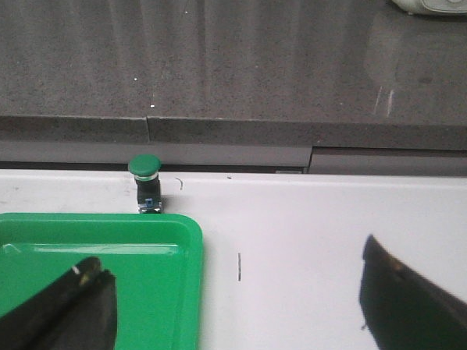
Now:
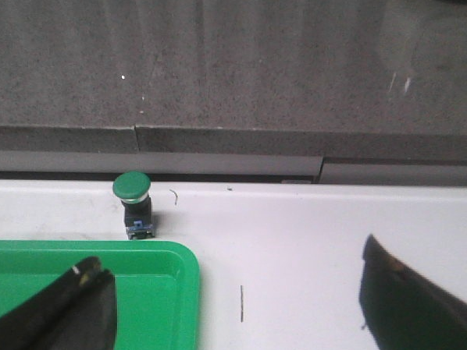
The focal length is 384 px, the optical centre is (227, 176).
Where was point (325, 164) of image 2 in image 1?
[313, 154]
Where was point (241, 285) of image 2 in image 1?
[239, 253]
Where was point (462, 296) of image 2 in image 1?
[434, 262]
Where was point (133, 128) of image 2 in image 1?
[145, 118]
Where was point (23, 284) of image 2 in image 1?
[48, 251]
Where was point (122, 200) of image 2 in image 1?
[136, 178]
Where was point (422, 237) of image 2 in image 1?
[399, 215]
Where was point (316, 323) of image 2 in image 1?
[305, 283]
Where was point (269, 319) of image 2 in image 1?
[263, 280]
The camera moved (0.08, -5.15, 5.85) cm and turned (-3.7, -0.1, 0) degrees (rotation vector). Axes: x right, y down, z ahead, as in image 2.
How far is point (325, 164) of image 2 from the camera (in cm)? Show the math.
In image 1: (313, 154)
Lens distortion: small
Corrected for the turn = (313, 154) rotated by (3.7, 0.1, 0) degrees = (314, 129)
Parallax in y = 129 - 164 = -35 px
Pixels from centre = 129 - 176 = -47 px
Depth = (focal length × move down - pixels from centre × move ahead) / parallax = (384 × (-5.15) - (-47) × 5.85) / (-35) = (-1977.6 - (-274.95)) / (-35) = -1702.65 / (-35) = 48.6 cm
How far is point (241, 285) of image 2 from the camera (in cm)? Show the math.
In image 1: (239, 253)
Lens distortion: small
Corrected for the turn = (239, 253) rotated by (3.7, 0.1, 0) degrees = (240, 228)
Parallax in y = 228 - 285 = -57 px
Pixels from centre = 228 - 176 = 52 px
Depth = (focal length × move down - pixels from centre × move ahead) / parallax = (384 × (-5.15) - 52 × 5.85) / (-57) = (-1977.6 - 304.2) / (-57) = -2281.8 / (-57) = 40.0 cm
